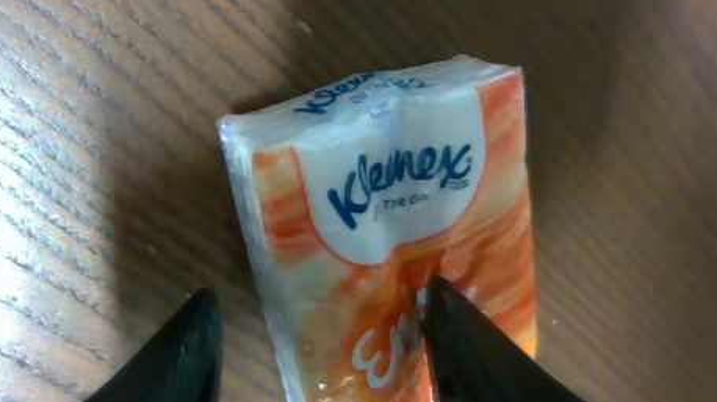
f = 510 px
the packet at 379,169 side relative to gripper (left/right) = right
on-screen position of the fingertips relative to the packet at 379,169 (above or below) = below
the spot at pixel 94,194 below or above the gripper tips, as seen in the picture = above
